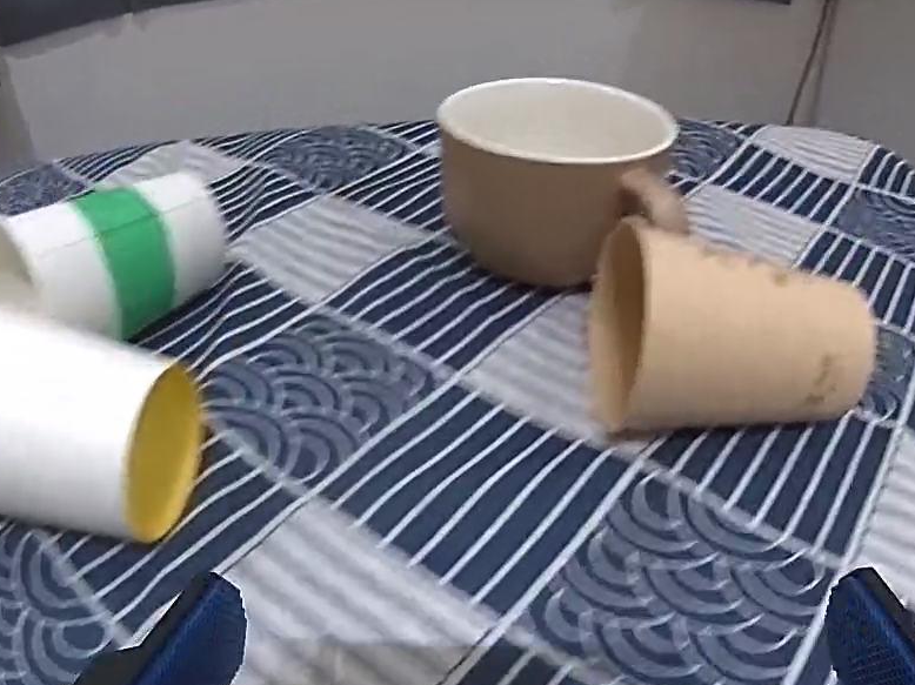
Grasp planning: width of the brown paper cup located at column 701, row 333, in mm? 56 millimetres.
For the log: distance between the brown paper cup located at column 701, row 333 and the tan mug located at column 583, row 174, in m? 0.086 metres.
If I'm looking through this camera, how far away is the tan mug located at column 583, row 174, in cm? 26.1 centimetres.
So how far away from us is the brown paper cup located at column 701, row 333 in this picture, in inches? 8.3 inches.
